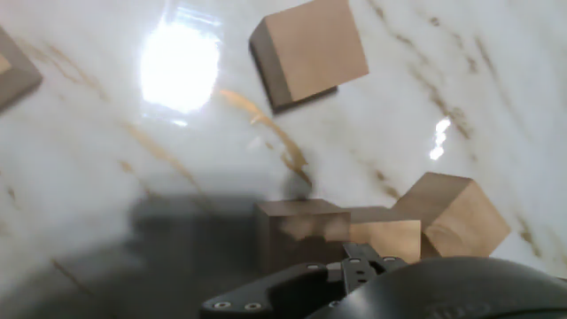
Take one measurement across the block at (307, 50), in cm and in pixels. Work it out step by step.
Real span ≈ 8.0 cm
Endpoints: (258, 67), (358, 33)
Apparent span = √((358 - 258)² + (67 - 33)²) = 106 px
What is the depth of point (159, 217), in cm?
30.6
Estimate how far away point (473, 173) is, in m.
0.376
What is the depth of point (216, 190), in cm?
31.6
